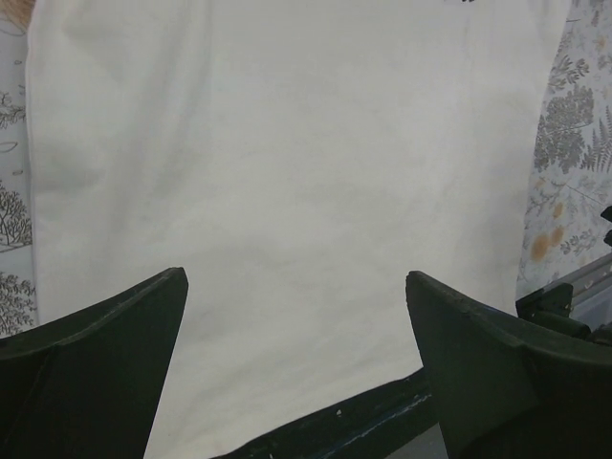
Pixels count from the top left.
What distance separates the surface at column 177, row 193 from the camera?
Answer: It's 24.3 centimeters away.
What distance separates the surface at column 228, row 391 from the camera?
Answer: It's 29.8 centimeters away.
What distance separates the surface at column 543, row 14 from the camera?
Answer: It's 37.9 centimeters away.
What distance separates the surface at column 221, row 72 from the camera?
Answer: It's 23.8 centimeters away.
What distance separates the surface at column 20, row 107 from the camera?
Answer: It's 19.5 centimeters away.
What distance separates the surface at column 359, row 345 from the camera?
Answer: It's 36.1 centimeters away.
